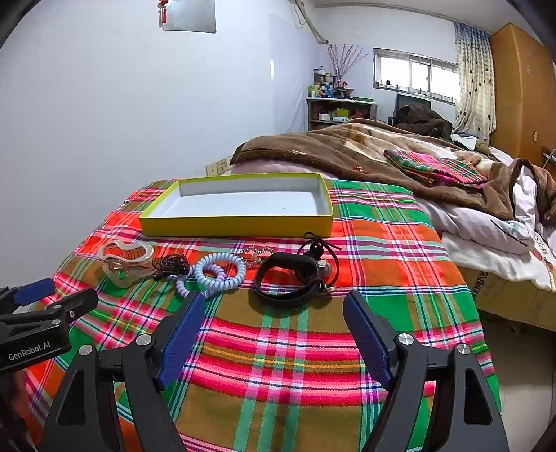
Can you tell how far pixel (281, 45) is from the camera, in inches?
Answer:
59.9 inches
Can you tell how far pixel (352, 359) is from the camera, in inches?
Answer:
5.7 inches
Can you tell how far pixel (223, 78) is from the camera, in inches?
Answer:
45.4 inches
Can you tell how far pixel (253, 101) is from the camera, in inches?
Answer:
57.8 inches
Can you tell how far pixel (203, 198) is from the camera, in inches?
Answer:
15.8 inches
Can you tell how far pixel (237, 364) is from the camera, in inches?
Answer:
5.7 inches
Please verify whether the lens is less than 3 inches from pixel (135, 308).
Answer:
No
